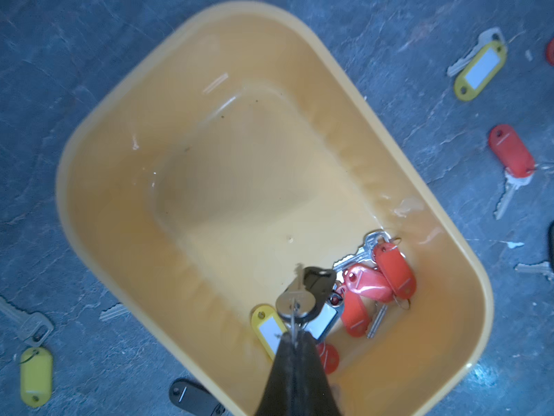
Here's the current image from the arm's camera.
[INFO] camera depth of the point at <267, 18>: 12cm
[INFO] depth order the point at <94, 269> vs the point at <541, 182> - farther: The point at <541, 182>
[INFO] 3D dist the point at <94, 269> to the point at <205, 67>: 12cm
[INFO] the point at <460, 330> depth: 14cm
[INFO] depth excess of the point at <21, 318> over the point at <205, 67>: 6cm
[INFO] the point at <161, 90> distance from lens: 13cm
